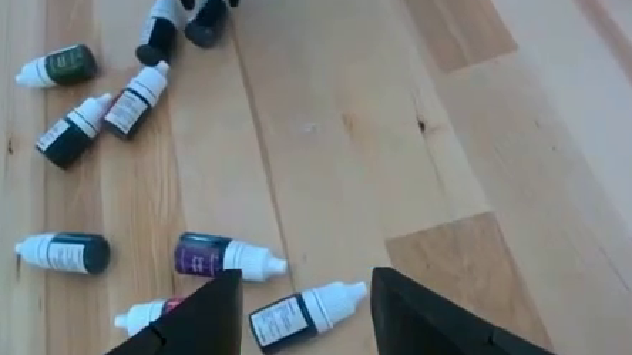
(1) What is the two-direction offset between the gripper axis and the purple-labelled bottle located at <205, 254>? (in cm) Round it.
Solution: left 4, then down 3
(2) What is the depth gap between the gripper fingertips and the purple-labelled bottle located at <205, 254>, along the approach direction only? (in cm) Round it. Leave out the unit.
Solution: 8
